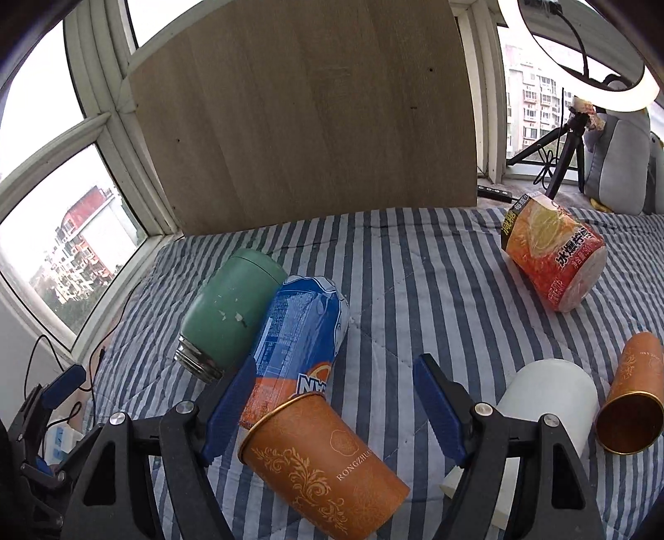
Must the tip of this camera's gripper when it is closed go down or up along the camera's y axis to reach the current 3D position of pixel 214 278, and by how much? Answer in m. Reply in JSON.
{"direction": "up", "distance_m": 0.044}

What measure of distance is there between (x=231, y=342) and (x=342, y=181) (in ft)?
0.88

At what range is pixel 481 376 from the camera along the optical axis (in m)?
0.16

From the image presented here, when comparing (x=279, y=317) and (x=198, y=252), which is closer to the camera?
(x=279, y=317)

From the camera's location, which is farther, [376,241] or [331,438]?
[376,241]

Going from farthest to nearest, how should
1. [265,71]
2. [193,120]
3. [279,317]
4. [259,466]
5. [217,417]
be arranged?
[193,120] → [265,71] → [279,317] → [259,466] → [217,417]

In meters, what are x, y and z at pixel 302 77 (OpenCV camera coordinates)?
(-0.040, -0.276, 0.253)

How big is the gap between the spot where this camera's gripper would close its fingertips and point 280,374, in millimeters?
40

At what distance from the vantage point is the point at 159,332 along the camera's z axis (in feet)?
0.94

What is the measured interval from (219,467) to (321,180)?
0.37m

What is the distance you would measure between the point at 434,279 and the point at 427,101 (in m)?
0.23

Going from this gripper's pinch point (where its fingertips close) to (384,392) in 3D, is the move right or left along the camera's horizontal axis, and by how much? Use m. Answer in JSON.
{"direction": "right", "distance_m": 0.038}

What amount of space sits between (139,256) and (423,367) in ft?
2.05

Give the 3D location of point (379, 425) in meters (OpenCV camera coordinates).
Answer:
(0.033, 0.099, 0.162)

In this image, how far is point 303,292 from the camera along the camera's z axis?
7.31 inches

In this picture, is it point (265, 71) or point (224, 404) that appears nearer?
point (224, 404)

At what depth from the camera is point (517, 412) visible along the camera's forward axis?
0.10 metres

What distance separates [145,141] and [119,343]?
36.9cm

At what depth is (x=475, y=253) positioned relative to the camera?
249 mm

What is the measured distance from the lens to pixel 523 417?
8.9cm

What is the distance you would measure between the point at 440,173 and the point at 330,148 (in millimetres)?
155

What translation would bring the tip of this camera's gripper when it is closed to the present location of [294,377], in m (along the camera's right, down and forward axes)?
(-0.025, 0.018, 0.017)

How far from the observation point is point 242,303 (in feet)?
0.67

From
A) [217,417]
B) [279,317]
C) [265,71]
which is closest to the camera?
[217,417]

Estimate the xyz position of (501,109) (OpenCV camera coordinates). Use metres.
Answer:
(0.267, -0.281, 0.267)

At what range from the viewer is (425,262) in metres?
0.26

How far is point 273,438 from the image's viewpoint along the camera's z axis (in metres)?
0.11
